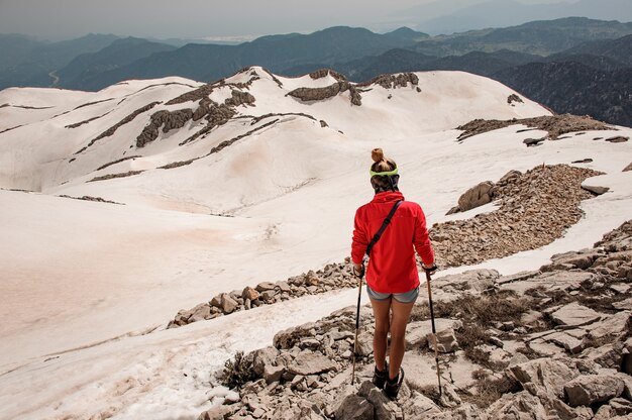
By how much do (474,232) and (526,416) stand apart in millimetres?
9669

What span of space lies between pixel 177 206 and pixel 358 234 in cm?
3144

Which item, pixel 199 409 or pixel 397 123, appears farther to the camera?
pixel 397 123

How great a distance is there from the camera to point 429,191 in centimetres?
2322

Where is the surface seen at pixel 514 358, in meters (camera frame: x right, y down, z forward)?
(2.95, 2.21, 5.61)

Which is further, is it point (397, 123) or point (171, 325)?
point (397, 123)

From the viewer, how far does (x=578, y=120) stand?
3394 centimetres

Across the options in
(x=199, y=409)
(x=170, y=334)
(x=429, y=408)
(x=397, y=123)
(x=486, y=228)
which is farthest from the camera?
(x=397, y=123)

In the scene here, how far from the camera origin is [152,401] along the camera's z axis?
6316mm

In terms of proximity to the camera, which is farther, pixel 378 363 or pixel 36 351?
pixel 36 351

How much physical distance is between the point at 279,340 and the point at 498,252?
7829 millimetres

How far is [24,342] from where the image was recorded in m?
10.9

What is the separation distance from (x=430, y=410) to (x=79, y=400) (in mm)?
5830

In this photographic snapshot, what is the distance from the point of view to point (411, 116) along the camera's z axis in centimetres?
7819

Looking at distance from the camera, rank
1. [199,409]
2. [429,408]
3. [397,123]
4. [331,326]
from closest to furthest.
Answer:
[429,408], [199,409], [331,326], [397,123]

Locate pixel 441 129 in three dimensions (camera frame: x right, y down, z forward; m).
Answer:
(24.54, -15.67, 73.69)

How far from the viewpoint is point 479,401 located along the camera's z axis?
16.0 ft

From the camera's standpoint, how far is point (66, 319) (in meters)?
11.9

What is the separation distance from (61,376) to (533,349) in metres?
8.63

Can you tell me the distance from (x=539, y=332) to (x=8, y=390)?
9.94m

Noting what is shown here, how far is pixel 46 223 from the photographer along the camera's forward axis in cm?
1714

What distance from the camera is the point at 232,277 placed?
14477mm

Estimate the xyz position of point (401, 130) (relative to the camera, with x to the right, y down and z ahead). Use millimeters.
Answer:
(16428, -15262, 72688)
